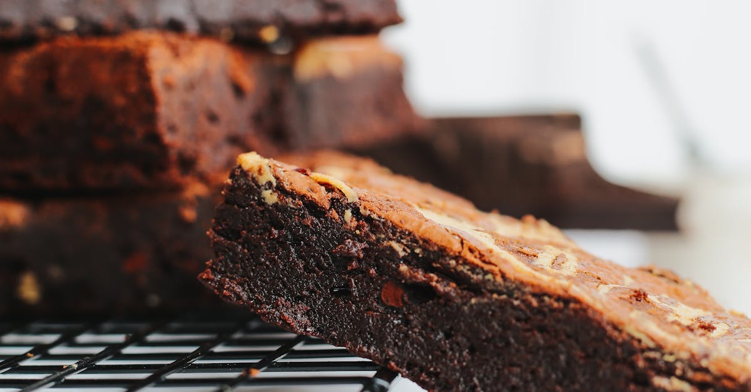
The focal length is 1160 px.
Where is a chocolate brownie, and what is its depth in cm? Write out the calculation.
Position in the image: (524, 172)
Edges: (355, 149), (675, 210)
Apparent size = sqrt((675 - 355)**2 + (210 - 149)**2) = 326 px
Real size ~ 6.5 cm
Distance = focal length * real size / apparent size = 1160 * 6.5 / 326 = 23.1 cm
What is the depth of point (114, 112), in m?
0.160
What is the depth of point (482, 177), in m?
0.235
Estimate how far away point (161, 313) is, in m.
0.170
